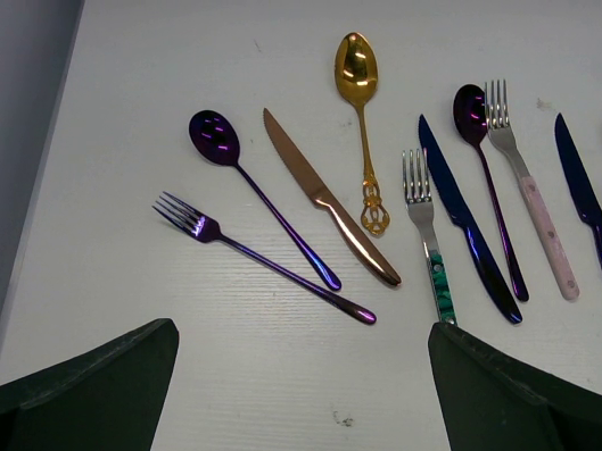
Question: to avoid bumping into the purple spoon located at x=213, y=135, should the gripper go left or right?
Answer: right

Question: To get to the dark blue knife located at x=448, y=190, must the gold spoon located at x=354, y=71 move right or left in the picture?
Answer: right

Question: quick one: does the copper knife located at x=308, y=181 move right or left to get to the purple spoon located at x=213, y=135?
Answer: left

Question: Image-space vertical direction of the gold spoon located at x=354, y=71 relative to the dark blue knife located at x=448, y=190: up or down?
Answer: up

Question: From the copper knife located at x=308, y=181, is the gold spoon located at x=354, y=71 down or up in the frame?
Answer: up

